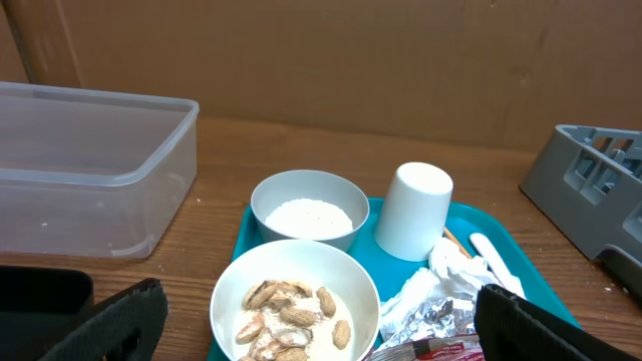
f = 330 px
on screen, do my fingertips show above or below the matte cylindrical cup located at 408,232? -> below
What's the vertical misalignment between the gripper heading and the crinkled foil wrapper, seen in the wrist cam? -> down by 13.3 cm
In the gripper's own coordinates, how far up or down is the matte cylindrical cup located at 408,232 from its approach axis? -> down by 11.6 cm
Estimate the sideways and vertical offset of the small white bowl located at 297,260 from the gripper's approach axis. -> left by 2.1 cm, down by 11.3 cm
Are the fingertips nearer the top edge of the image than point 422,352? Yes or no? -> yes
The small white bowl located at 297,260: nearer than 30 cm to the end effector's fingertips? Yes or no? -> yes
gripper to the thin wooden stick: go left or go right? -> right
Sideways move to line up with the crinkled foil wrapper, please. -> right by 9.1 cm
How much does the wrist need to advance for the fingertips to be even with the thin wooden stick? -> approximately 22.9 cm
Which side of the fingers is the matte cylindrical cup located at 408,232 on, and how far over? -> right by 8.6 cm
